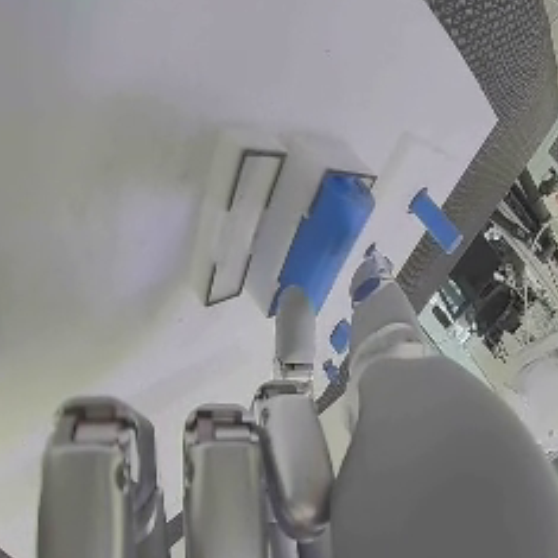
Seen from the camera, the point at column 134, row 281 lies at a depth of 4.7 in.
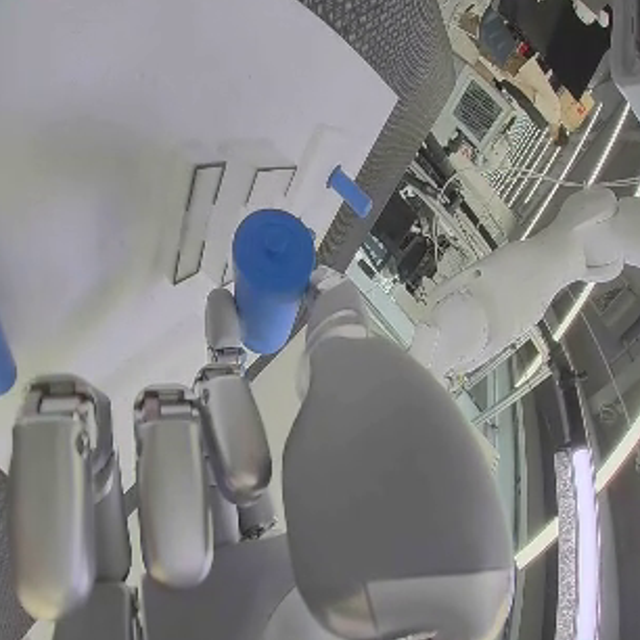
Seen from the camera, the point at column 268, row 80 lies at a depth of 5.0 in.
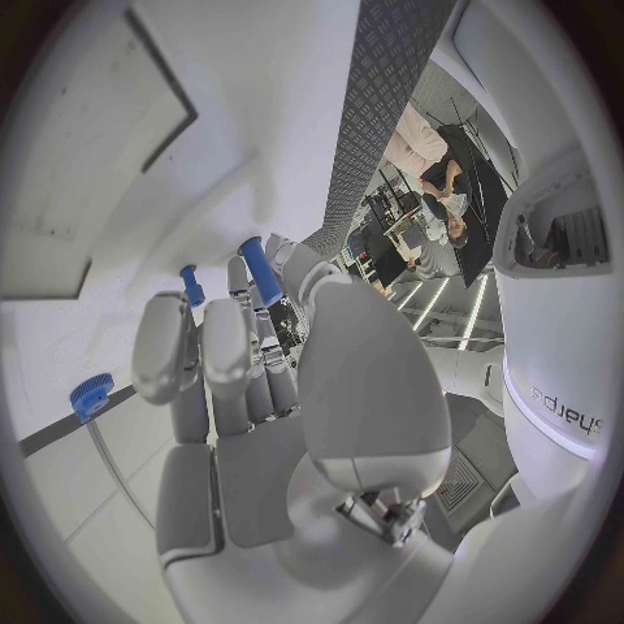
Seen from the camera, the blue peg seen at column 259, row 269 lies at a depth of 4.9 in.
